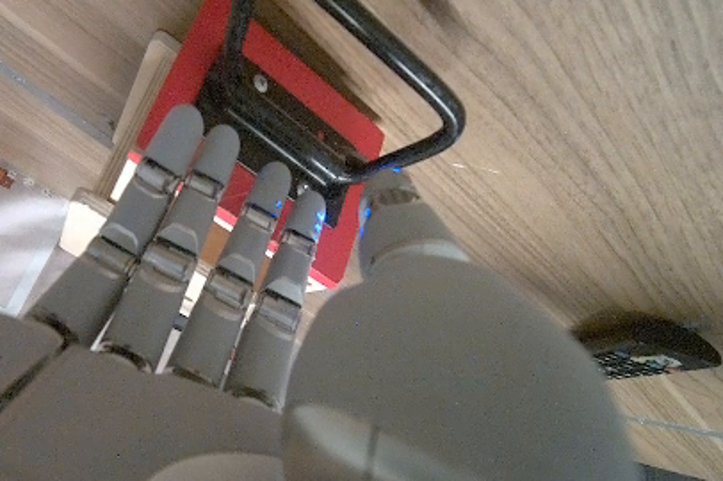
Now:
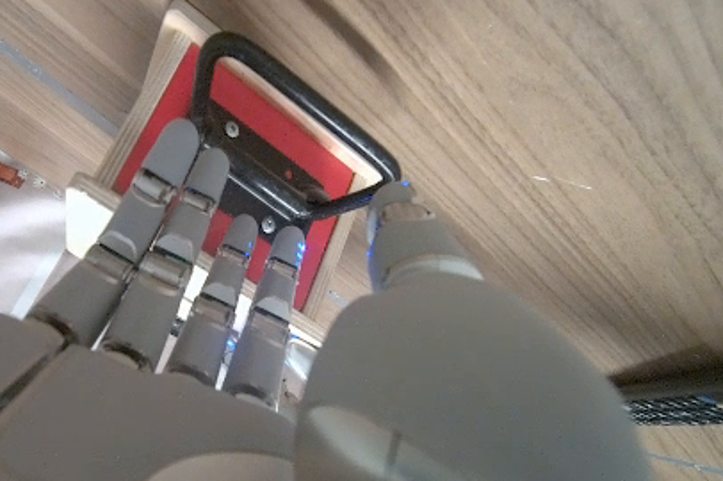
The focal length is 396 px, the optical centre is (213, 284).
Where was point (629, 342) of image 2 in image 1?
[560, 307]
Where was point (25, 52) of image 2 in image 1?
[8, 63]
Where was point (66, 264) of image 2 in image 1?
[60, 259]
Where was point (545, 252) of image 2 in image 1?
[476, 229]
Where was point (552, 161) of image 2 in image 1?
[466, 150]
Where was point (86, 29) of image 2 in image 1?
[62, 43]
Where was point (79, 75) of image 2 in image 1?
[59, 83]
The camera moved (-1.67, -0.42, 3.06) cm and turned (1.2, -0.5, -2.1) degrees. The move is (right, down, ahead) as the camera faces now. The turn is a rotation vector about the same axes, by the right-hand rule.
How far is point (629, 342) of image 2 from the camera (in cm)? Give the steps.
In image 1: (560, 307)
Lens distortion: small
Corrected for the turn = (560, 307) rotated by (-1.2, 0.5, 2.1) degrees = (566, 328)
Parallax in x = 566 - 629 = -63 px
Pixels from centre = 566 - 213 = 353 px
Depth = (focal length · move right - pixels from centre · move ahead) / parallax = (396 · (-1.67) - 353 · 3.06) / (-63) = (-661.32 - 1080.18) / (-63) = -1741.5 / (-63) = 27.6 cm
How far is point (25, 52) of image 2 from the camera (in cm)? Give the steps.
In image 1: (8, 63)
Lens distortion: small, but non-square pixels can throw off triangulation
Depth by eye ≈ 30.5 cm
